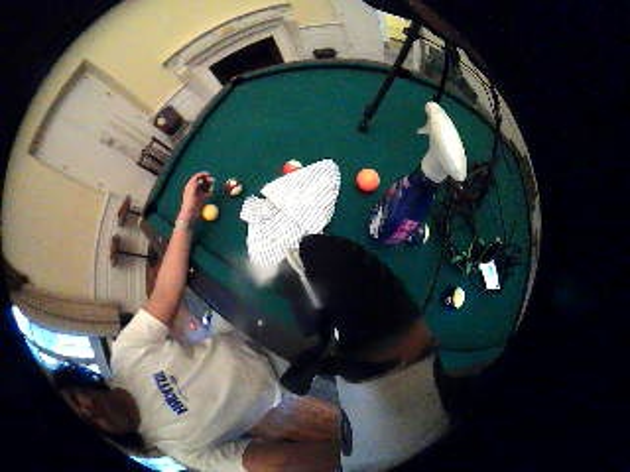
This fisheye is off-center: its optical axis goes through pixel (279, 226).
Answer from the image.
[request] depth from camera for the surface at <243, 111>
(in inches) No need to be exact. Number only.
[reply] 27
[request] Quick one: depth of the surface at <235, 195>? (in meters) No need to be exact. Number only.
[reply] 0.48
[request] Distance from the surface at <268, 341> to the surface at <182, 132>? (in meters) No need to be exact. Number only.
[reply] 2.84
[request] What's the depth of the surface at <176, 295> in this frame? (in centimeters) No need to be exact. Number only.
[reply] 39
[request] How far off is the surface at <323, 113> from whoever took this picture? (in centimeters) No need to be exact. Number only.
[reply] 50
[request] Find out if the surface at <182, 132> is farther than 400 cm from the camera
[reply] Nope.
